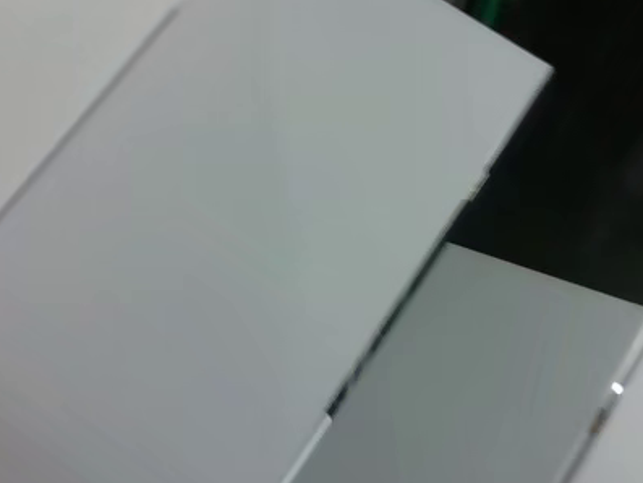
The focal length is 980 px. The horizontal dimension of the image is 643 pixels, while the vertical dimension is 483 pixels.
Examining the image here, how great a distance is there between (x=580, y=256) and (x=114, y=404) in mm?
4164

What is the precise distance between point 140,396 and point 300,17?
48.2cm

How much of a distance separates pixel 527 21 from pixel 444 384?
2.75 m

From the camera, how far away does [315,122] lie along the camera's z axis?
1116 mm

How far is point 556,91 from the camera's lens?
435.4 cm

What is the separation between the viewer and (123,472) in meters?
0.94

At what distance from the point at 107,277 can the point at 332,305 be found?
237 millimetres

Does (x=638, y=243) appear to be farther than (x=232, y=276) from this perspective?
Yes

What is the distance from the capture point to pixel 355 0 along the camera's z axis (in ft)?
3.88

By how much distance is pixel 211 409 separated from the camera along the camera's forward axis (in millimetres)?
979

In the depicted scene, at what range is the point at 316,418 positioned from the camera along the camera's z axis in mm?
1000

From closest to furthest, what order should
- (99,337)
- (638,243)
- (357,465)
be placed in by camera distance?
1. (99,337)
2. (357,465)
3. (638,243)

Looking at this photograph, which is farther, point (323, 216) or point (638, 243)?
point (638, 243)

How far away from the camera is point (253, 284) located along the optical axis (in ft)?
3.39

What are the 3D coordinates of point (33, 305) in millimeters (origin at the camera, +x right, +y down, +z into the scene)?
(-288, 64, 974)

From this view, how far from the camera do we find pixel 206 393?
3.225ft

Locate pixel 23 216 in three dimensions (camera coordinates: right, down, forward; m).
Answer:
(-0.305, -0.026, 1.003)

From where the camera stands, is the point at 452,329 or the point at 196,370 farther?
the point at 452,329

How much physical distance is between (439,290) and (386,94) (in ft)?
2.12

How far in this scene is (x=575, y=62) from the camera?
4167mm

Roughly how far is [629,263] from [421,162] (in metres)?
3.94

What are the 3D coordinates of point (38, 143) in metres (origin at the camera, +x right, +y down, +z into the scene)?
(-0.288, -0.100, 0.999)

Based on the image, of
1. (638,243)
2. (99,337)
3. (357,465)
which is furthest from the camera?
(638,243)
